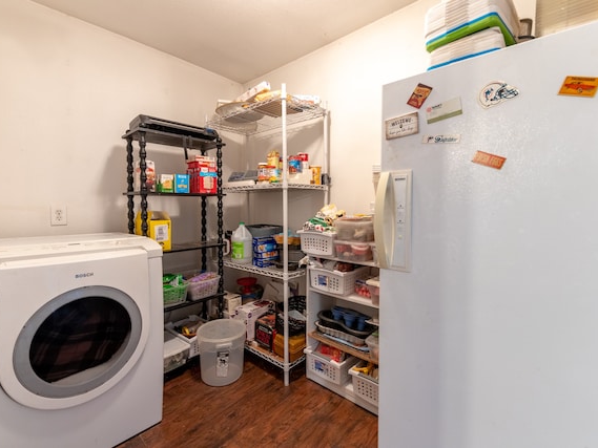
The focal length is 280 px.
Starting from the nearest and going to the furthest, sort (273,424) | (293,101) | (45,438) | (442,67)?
1. (442,67)
2. (45,438)
3. (273,424)
4. (293,101)

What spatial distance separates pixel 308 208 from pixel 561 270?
157cm

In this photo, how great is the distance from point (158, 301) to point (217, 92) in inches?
73.8

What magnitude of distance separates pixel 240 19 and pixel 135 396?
2.15m

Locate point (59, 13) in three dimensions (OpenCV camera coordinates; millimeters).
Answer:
(-1440, -1267, 1629)

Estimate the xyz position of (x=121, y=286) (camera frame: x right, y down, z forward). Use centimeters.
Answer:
(-79, 28, 121)

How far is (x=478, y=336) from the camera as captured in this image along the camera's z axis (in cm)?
80

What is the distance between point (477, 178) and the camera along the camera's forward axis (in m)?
0.78

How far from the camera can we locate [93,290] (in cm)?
114

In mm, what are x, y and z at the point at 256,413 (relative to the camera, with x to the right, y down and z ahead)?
(-227, 1007, 1483)

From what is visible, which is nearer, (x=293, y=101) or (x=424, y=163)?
(x=424, y=163)

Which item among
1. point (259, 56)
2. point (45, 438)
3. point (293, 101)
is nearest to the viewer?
point (45, 438)

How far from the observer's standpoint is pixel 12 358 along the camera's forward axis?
0.97m

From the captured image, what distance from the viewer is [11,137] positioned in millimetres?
1496

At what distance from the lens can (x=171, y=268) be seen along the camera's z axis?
2.14m

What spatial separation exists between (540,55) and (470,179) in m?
0.32

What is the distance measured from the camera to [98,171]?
1805 millimetres

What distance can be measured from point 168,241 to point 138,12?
139cm

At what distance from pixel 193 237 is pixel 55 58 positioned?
142cm

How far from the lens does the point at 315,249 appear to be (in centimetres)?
166

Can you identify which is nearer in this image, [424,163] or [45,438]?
[424,163]

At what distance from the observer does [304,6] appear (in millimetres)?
1619
